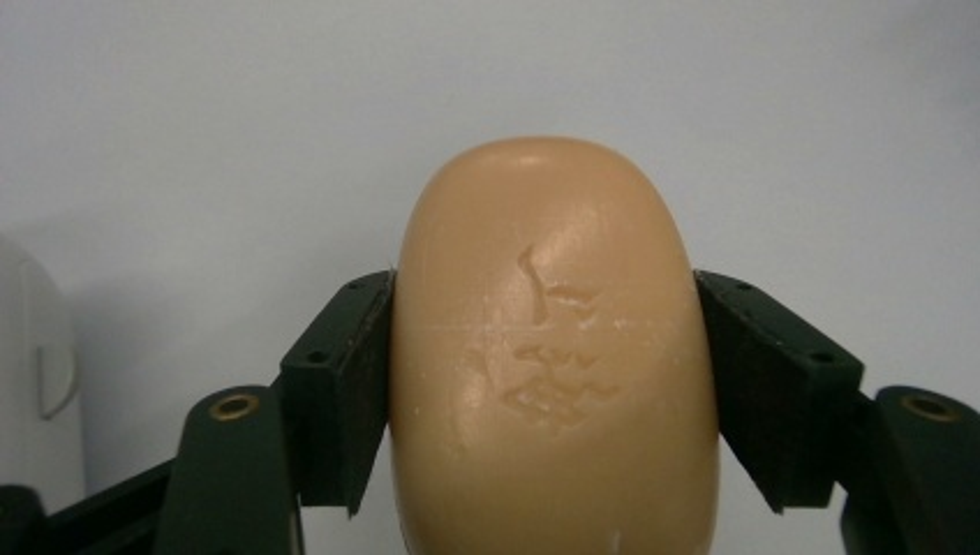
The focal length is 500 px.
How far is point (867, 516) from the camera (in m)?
0.063
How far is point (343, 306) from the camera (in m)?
0.085
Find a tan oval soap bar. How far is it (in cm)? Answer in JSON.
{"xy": [555, 424], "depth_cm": 7.3}
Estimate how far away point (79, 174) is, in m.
0.210
